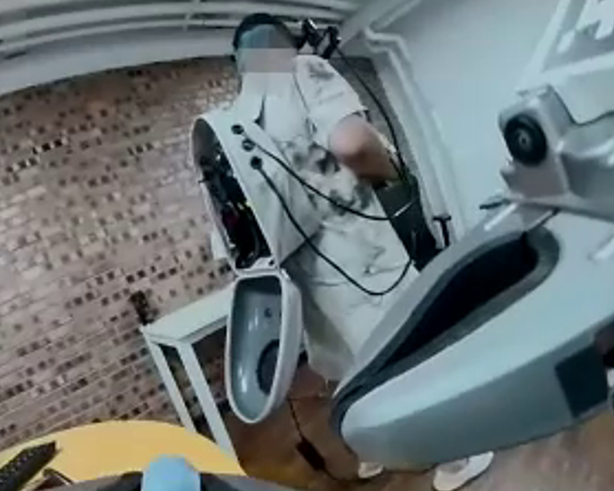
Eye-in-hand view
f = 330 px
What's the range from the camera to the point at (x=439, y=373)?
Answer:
3.4 inches.
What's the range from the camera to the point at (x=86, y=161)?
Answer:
65.4 inches.
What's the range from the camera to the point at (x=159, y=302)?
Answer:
70.7 inches.
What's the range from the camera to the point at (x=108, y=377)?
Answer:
59.0 inches.
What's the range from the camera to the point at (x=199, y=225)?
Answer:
81.8 inches.
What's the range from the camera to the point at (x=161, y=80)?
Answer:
83.9 inches.
